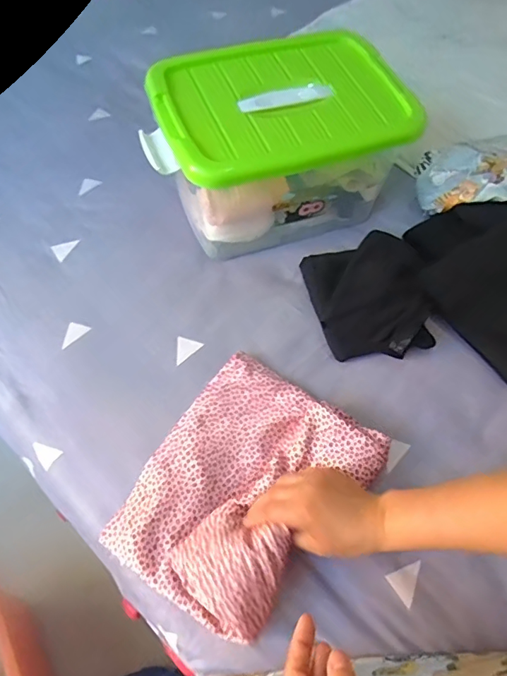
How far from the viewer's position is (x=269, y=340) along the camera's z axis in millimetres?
642

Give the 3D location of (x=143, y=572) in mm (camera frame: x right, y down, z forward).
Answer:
(-112, 240, 483)

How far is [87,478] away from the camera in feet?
1.824

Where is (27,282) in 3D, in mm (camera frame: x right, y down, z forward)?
(-329, -81, 687)

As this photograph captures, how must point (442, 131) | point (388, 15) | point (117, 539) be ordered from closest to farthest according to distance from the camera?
point (117, 539)
point (442, 131)
point (388, 15)

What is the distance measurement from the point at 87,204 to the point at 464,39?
851 millimetres

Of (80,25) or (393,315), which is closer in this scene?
(393,315)

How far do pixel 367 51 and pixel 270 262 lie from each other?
0.331m

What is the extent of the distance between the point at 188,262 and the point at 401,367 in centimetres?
34.3

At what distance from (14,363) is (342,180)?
0.522 m

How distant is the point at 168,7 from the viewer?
1119 millimetres

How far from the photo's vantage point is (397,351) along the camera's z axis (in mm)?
598

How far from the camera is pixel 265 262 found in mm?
715

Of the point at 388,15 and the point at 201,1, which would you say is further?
the point at 201,1

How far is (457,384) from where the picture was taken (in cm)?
60.7

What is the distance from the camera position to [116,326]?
25.62 inches

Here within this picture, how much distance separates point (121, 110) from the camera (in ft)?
2.984

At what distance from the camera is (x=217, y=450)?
0.550m

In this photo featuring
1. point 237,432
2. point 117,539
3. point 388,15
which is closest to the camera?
point 117,539

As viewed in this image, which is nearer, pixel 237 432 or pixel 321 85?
pixel 237 432

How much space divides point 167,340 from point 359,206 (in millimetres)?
373

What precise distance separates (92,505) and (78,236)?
40.6cm

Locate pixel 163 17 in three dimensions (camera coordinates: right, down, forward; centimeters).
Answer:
(-20.9, -74.3, 109.4)
